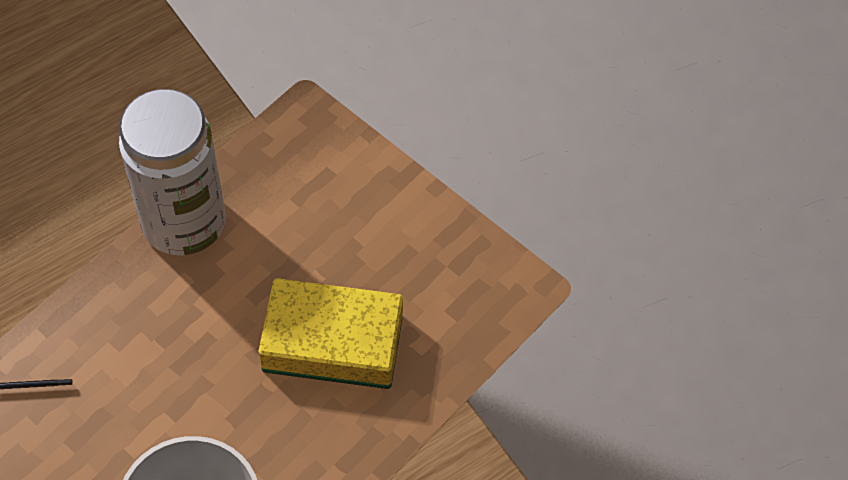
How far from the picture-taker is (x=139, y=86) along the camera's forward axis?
1.301 metres

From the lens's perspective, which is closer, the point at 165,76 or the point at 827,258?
the point at 165,76

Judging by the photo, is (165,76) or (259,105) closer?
(165,76)

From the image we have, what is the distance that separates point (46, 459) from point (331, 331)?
214mm

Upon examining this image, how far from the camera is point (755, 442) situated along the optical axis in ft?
6.575

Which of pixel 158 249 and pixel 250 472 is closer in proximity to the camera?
pixel 250 472

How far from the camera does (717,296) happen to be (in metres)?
2.100

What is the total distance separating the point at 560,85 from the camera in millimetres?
2253

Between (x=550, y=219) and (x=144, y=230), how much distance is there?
1006 mm

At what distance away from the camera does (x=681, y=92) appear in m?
2.250

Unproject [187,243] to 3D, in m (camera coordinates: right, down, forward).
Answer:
(-0.171, 0.003, 1.208)

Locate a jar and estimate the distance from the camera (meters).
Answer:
[172, 171], 1.127 meters

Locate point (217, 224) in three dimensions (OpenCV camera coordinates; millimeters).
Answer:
(-150, -11, 1216)

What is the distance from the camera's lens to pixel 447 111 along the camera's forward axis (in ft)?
7.316

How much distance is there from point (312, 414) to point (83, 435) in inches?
6.26

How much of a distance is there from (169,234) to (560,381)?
3.053 ft

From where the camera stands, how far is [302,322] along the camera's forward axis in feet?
3.826

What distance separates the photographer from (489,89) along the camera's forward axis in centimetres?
224.8
